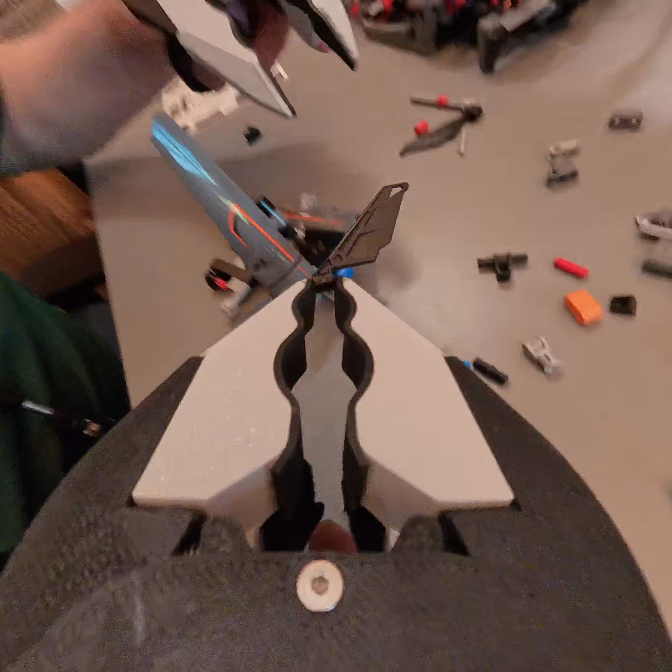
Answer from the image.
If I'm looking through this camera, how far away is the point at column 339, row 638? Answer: 4.7 cm
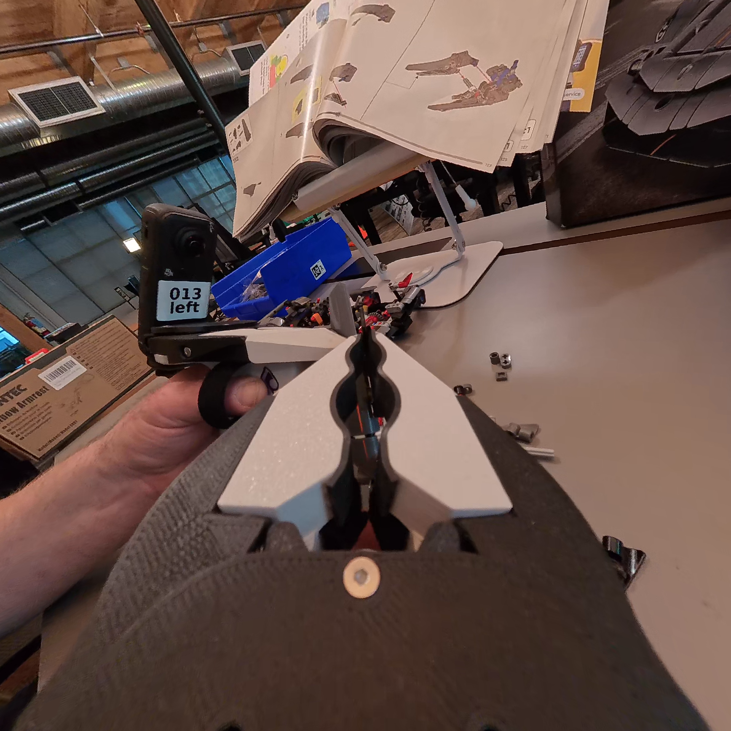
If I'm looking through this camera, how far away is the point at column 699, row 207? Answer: 30.4 cm
